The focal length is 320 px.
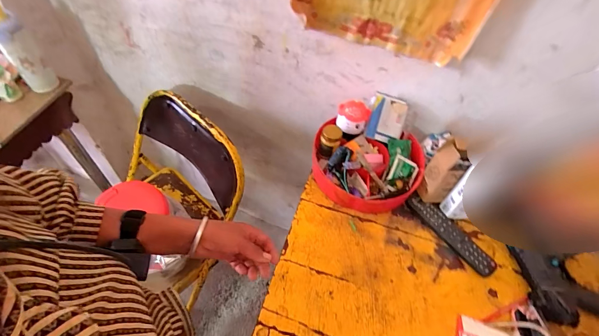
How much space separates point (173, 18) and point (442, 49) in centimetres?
59.9

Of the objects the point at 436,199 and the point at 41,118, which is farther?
the point at 41,118

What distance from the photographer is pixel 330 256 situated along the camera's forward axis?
60.5 centimetres

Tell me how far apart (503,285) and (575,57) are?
435mm

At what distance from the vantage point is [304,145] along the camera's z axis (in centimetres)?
96.2

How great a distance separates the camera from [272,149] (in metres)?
1.041

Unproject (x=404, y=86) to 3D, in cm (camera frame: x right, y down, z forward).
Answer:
(23.5, -18.2, 71.4)

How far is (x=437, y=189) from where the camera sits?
0.642 meters

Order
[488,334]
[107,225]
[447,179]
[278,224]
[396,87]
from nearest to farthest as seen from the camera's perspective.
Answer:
1. [107,225]
2. [488,334]
3. [447,179]
4. [396,87]
5. [278,224]

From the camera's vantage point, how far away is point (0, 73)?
0.780 metres

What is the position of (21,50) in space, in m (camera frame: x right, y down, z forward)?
(-0.668, -0.283, 0.768)

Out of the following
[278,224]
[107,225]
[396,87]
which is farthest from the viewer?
[278,224]

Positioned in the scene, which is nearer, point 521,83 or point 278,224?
point 521,83

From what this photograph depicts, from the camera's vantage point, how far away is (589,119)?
600 mm

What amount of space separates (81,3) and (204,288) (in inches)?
42.13

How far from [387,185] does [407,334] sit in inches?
11.22

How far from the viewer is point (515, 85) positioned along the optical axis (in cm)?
63.5

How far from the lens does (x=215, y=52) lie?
80.9 cm

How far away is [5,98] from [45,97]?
82 millimetres

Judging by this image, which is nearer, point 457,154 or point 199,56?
point 457,154

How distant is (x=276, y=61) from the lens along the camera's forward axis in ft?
2.521

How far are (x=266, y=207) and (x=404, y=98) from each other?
81.7 cm

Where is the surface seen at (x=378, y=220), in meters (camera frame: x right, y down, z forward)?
(0.164, 0.108, 0.663)
